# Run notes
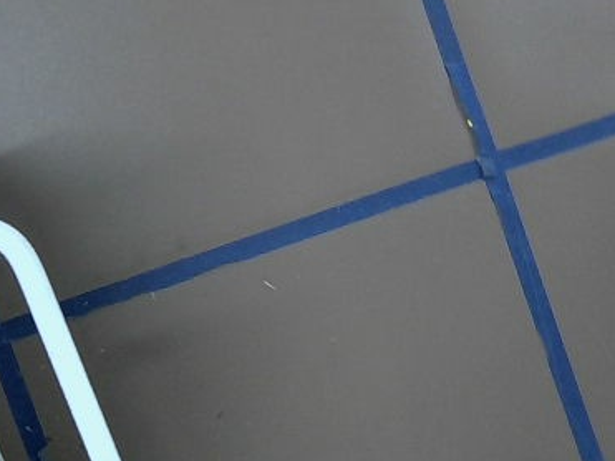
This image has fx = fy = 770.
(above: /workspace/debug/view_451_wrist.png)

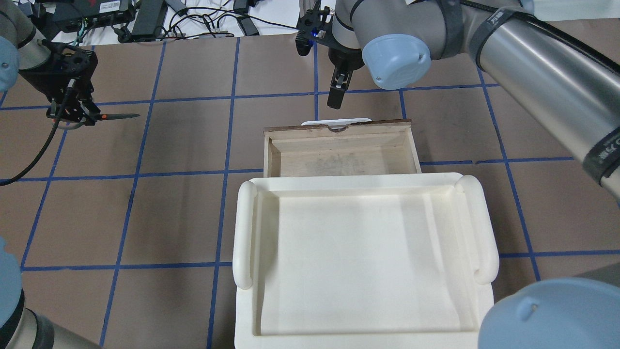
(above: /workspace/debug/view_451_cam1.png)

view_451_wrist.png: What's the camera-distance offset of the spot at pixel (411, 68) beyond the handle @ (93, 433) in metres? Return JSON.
{"result_m": 0.156}
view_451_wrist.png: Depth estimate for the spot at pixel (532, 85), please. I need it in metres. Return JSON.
{"result_m": 0.373}
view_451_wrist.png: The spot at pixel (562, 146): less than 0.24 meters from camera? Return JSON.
{"result": false}
